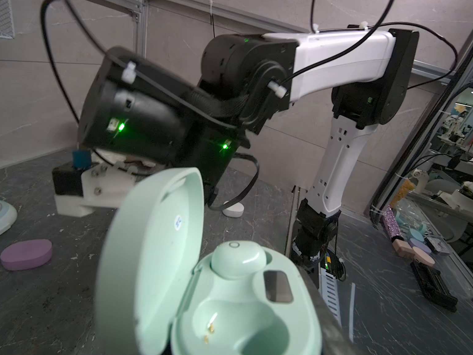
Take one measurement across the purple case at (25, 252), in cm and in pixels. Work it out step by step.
True size ≈ 4.5 cm
Endpoints: (24, 241), (28, 269)
Size in pixels = √((28 − 24)² + (269 − 241)²) = 28 px
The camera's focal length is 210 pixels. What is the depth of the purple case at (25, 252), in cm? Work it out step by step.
Depth = focal length × true size / size in pixels = 210 × 4.5 / 28 = 33.8 cm
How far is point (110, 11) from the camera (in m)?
0.664
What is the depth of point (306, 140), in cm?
75.8
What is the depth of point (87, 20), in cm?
60.8
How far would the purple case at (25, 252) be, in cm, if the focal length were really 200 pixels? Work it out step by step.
Depth = focal length × true size / size in pixels = 200 × 4.5 / 28 = 32.1 cm
